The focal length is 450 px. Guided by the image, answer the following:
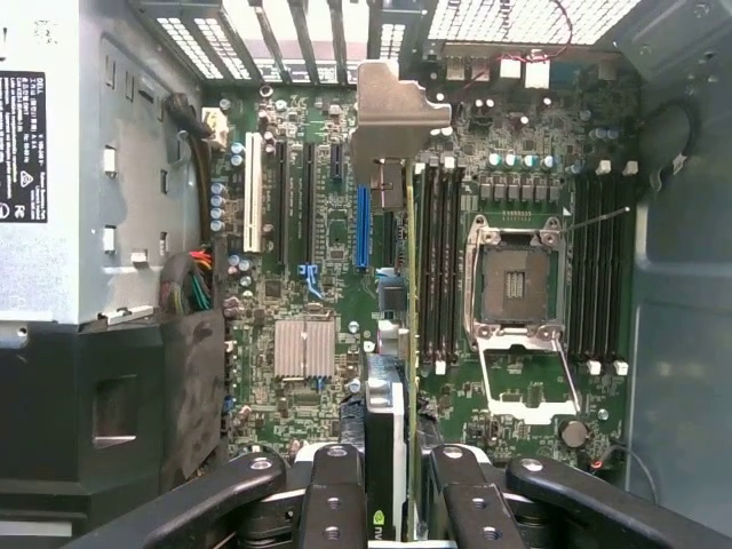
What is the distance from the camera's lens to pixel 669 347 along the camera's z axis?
0.301m

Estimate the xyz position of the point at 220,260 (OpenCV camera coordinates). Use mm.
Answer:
(-104, -14, 324)

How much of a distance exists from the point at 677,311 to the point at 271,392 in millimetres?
290

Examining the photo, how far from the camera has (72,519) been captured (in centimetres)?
20.7

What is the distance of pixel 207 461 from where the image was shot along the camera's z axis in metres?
0.309

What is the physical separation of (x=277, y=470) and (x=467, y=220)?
275 mm

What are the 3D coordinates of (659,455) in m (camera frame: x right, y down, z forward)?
(0.204, 0.122, 0.308)

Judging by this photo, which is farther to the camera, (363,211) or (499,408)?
(363,211)

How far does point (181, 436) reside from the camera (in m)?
0.251

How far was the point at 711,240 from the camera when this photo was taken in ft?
0.880

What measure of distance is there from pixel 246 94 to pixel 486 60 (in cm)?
17.7

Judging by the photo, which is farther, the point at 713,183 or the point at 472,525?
the point at 713,183

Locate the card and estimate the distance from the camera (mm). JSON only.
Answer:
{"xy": [384, 424], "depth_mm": 122}

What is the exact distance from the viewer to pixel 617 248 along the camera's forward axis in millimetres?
338

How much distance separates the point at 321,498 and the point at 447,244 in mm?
271

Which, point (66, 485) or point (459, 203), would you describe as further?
point (459, 203)

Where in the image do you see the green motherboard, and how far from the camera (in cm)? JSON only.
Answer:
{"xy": [332, 228], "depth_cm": 33.9}

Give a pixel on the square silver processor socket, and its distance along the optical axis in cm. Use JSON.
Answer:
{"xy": [515, 275], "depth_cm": 34.0}

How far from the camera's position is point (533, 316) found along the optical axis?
1.119 ft

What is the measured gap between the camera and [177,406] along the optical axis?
24.3 centimetres
